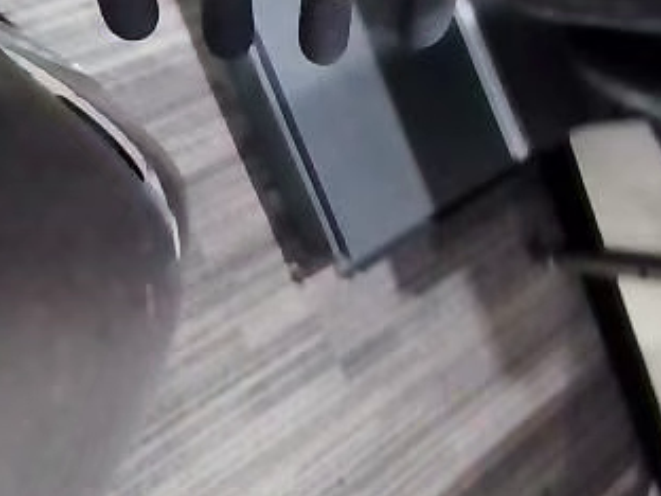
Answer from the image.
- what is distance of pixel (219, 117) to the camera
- 735 mm
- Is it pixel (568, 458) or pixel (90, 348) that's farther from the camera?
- pixel (568, 458)
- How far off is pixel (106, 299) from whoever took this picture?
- 181 mm
